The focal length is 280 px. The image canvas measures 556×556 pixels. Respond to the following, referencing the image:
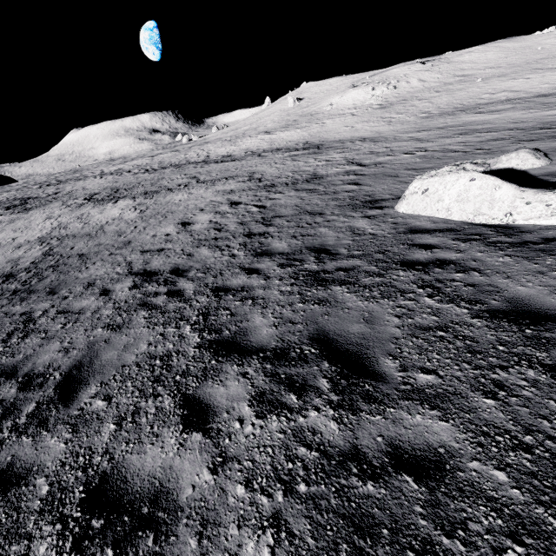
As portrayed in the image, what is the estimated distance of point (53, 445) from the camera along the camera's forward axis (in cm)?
325

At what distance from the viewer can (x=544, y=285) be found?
13.8ft

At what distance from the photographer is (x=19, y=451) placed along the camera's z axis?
3260mm

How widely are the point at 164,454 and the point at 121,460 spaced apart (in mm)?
474

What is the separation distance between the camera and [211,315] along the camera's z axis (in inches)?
209

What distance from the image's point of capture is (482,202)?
23.5ft

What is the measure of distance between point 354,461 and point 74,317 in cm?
677

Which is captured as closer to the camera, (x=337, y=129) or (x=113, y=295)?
(x=113, y=295)

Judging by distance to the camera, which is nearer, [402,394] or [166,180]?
[402,394]

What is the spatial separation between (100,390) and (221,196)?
14.8 m

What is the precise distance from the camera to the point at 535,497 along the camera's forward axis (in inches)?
78.2

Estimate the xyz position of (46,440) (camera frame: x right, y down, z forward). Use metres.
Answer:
(-2.78, 1.94, 3.34)

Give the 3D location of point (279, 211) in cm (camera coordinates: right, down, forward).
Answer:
(6, -291, 1218)

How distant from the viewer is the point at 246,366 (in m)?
3.83

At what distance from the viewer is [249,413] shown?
10.2ft

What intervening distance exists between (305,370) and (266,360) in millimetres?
596

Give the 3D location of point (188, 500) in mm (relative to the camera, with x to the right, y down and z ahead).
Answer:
(-780, 1933, 2412)

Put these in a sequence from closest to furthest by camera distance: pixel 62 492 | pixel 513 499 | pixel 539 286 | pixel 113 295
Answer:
pixel 513 499 < pixel 62 492 < pixel 539 286 < pixel 113 295

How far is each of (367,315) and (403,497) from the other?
2.52 m

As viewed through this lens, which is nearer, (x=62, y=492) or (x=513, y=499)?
(x=513, y=499)

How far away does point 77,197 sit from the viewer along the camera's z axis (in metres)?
29.2

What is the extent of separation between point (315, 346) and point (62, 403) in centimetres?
363

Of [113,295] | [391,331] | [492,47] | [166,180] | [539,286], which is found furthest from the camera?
[492,47]
